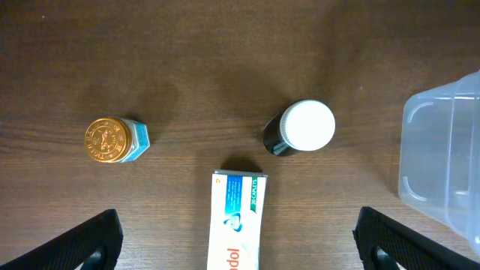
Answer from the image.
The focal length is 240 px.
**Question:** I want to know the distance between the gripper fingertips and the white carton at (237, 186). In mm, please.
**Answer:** 127

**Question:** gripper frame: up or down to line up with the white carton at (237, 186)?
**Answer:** down

